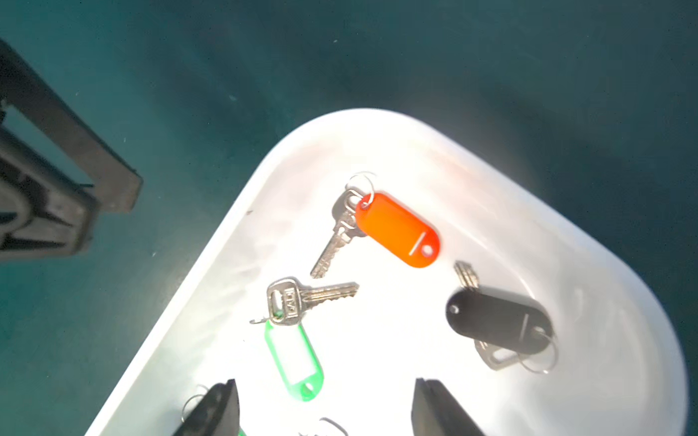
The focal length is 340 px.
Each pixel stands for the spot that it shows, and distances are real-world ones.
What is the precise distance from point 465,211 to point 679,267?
98mm

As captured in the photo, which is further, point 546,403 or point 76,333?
point 76,333

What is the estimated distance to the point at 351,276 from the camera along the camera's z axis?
189mm

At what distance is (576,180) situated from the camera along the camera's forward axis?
181 mm

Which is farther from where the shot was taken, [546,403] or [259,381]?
[259,381]

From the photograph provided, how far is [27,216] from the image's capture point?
0.262 ft

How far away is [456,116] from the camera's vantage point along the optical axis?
0.190m

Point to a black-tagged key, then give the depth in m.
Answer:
[498,319], 0.174 m

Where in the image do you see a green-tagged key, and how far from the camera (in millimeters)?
(294, 357), 190 millimeters

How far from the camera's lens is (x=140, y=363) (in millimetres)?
133

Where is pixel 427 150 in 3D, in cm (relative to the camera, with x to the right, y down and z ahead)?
(3.0, -2.5, 13.7)

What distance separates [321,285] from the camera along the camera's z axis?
0.624 ft

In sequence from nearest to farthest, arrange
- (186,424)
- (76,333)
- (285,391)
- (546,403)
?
1. (186,424)
2. (546,403)
3. (285,391)
4. (76,333)

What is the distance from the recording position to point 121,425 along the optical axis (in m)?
0.143

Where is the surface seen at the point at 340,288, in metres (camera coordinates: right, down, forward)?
(-0.006, 0.037, 0.189)

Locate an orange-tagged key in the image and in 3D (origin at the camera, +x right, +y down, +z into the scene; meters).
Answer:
[400,231], at (0.026, 0.007, 0.182)

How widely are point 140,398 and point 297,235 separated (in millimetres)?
107

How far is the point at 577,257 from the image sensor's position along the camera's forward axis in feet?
0.451

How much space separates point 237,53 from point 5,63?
0.121 m

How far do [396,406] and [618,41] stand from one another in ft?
0.677
